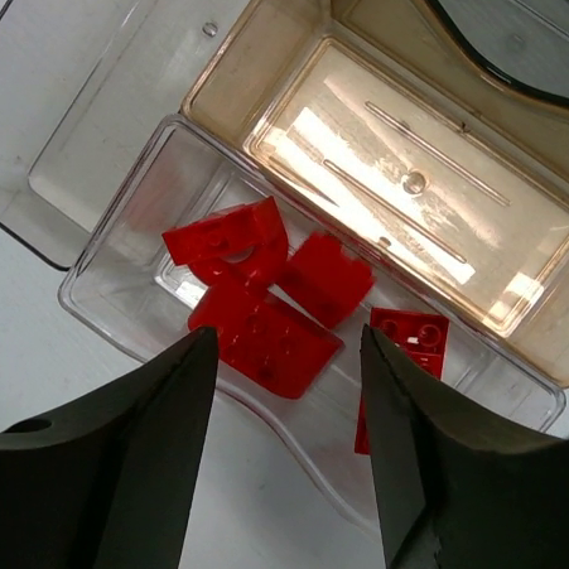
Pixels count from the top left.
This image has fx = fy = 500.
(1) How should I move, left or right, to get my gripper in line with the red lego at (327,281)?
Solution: right
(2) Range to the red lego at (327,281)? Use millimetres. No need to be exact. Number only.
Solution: 189
